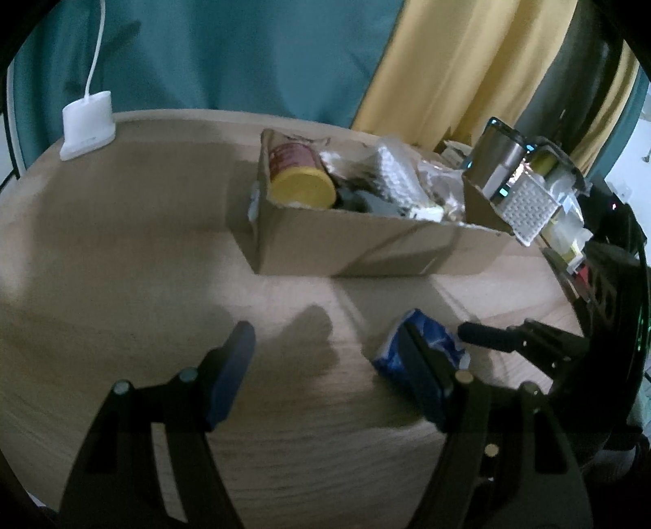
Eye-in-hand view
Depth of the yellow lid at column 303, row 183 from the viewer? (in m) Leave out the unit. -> 0.180
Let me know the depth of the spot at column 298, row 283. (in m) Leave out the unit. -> 0.185
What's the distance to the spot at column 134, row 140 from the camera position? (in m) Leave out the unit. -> 0.256
